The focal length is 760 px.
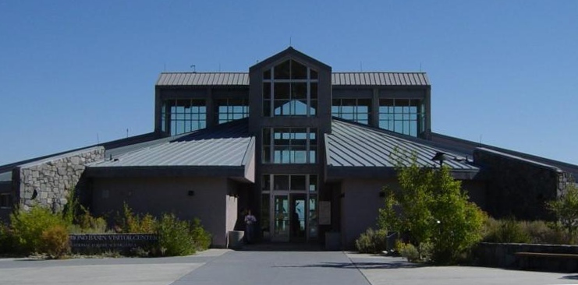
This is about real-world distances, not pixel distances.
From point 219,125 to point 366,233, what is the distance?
46.1 ft

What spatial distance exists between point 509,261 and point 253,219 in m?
15.1

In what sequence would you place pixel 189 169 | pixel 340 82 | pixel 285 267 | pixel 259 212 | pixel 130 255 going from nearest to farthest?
1. pixel 285 267
2. pixel 130 255
3. pixel 189 169
4. pixel 259 212
5. pixel 340 82

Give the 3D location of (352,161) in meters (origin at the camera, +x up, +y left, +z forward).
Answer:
(-0.78, -2.61, 31.02)

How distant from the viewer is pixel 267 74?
3631 cm

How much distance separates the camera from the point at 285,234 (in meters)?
35.4

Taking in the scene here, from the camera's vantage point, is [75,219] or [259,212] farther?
[259,212]

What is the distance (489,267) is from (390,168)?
10330mm

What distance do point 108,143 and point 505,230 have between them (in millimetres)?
29205

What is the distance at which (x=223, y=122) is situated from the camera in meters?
44.5

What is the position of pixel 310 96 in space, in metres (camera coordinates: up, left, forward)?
(2.22, -1.04, 36.22)

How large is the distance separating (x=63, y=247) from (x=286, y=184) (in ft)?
44.4

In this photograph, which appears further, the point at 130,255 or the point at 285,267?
the point at 130,255

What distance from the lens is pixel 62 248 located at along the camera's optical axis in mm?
24219

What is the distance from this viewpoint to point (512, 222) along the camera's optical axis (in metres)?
22.2

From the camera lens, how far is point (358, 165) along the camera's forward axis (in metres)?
30.4

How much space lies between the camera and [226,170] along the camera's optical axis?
29859 millimetres

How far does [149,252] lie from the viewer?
988 inches

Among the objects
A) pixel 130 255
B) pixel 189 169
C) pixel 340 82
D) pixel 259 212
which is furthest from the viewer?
pixel 340 82

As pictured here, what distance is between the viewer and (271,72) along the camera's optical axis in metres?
36.2

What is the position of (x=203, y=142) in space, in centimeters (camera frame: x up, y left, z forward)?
(-2, 400, 3572)

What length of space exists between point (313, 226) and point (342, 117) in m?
10.5

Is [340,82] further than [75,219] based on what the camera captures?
Yes
